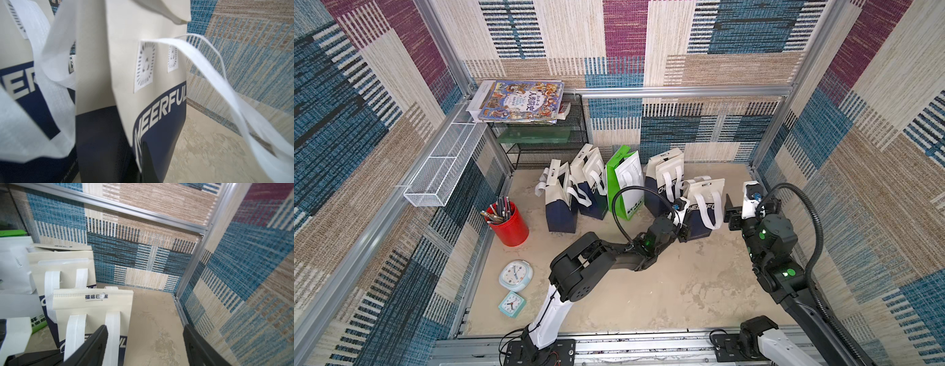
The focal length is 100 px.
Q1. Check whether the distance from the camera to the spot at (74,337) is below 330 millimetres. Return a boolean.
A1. true

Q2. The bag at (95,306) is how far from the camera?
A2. 180 millimetres from the camera.

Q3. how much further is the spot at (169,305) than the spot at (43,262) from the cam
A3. It's 359 millimetres deeper.

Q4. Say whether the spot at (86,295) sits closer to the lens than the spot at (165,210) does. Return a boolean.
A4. true

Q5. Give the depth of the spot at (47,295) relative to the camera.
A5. Estimated at 215 millimetres.

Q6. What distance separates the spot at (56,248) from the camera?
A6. The depth is 236 millimetres.

